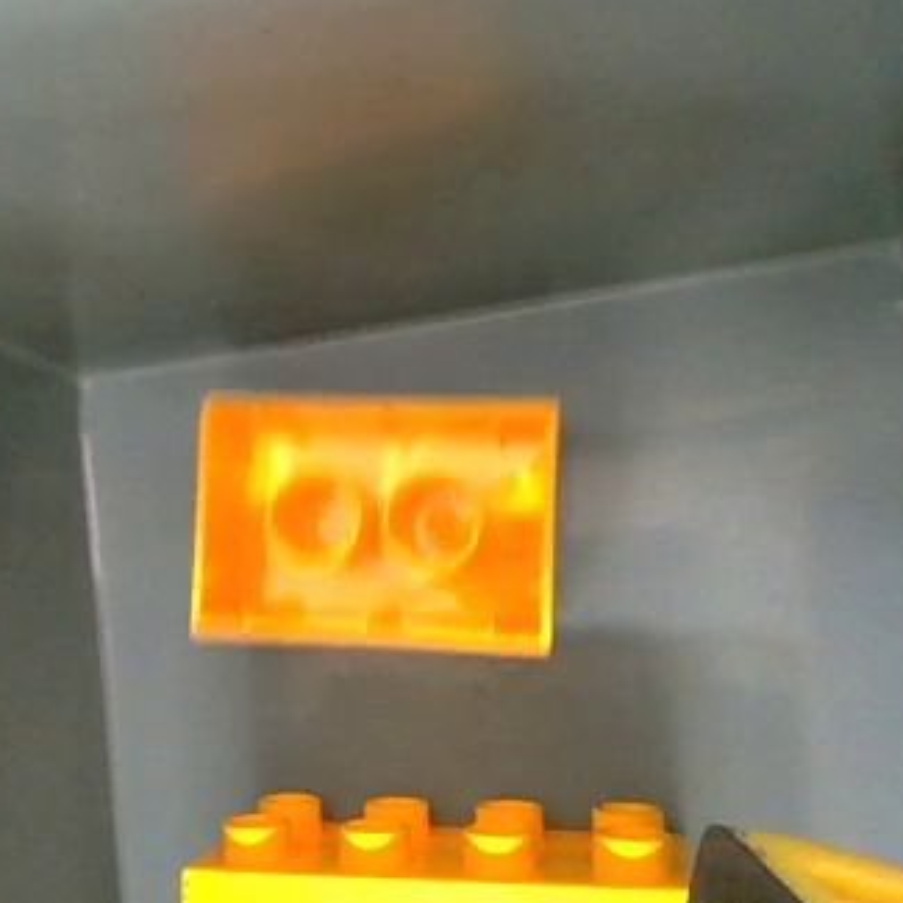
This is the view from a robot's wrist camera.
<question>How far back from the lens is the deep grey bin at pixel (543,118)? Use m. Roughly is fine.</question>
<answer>Approx. 0.10 metres.</answer>
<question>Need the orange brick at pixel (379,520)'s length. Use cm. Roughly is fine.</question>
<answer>Approx. 5 centimetres.</answer>
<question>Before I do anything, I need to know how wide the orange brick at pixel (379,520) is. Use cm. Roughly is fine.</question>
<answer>Approx. 3 centimetres.</answer>
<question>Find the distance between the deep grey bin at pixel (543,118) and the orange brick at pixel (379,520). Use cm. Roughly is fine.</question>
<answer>Approx. 6 centimetres.</answer>
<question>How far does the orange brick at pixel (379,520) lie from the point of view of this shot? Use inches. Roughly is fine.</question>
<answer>Approx. 6 inches.</answer>
